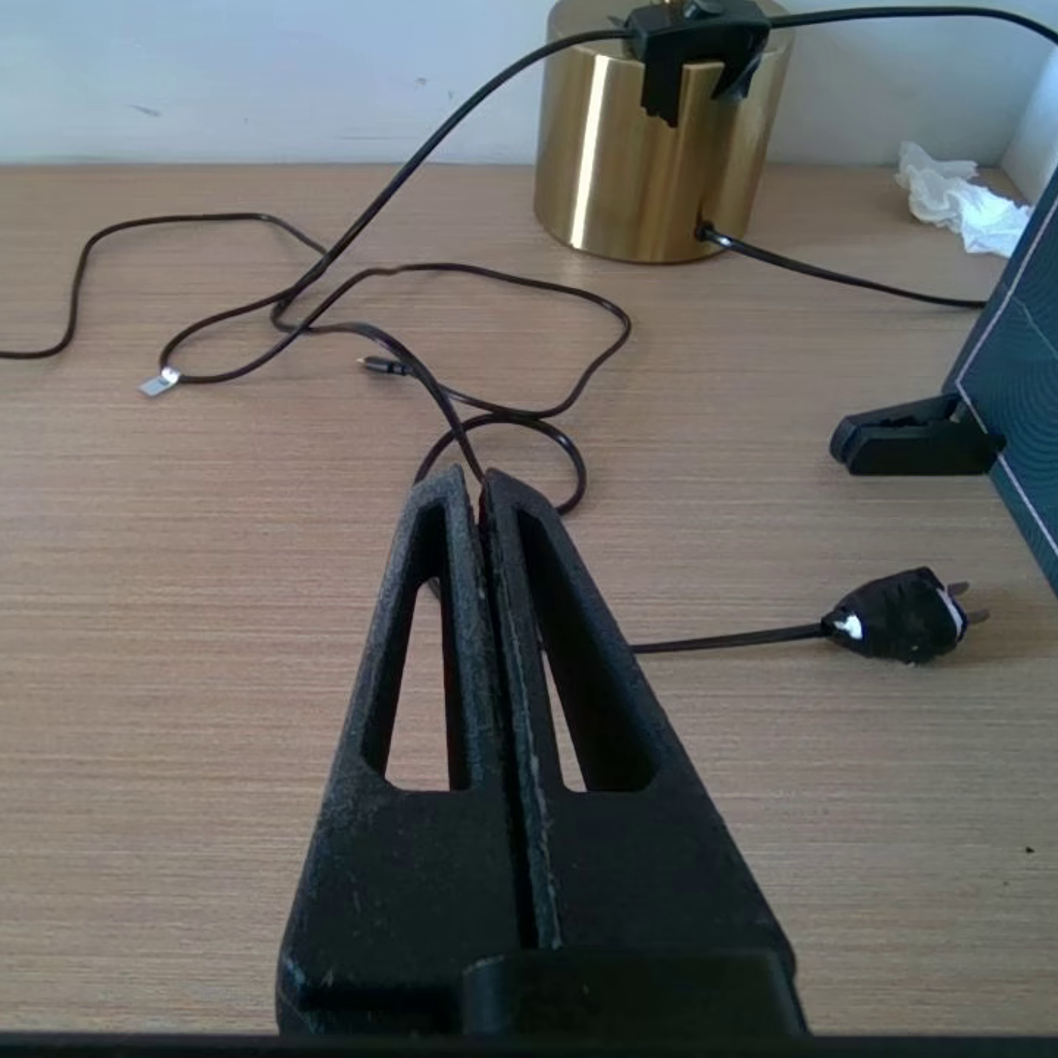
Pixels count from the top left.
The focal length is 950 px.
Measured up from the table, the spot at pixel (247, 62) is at 0.058 metres.
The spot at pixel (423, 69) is 0.054 metres above the table.
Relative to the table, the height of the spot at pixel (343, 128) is 0.020 metres.
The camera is 0.285 metres above the table.
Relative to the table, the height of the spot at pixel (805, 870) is 0.000 metres.
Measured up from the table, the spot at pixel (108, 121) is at 0.024 metres.
